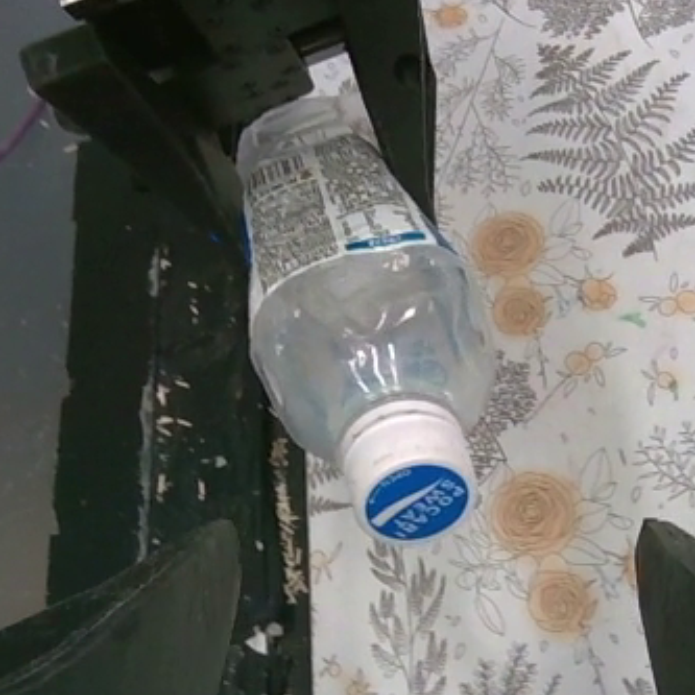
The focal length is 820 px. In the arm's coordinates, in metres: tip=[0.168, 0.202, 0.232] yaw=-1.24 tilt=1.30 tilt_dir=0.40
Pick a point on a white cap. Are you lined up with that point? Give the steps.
White cap: pixel (405, 458)
Going straight down, the gripper lands at: (555, 687)
Gap right in the picture ≈ -0.012 m
Gap up in the picture ≈ 0.026 m
Picture right, in the arm's axes = (cos(yaw), sin(yaw)) = (cos(-1.24), sin(-1.24)) = (0.325, -0.946)
Picture up, in the arm's axes = (-sin(yaw), cos(yaw)) = (0.946, 0.325)
Move = gap right × picture right + gap up × picture up = -0.012 × (0.325, -0.946) + 0.026 × (0.946, 0.325) = (0.021, 0.020) m
Target = tip + move = (0.168, 0.202) + (0.021, 0.020) = (0.189, 0.222) m
Distance to move = √(0.021² + 0.020²) = 0.029 m
Lined up (within 0.02 m)? 0.029 ≥ 0.02, so no
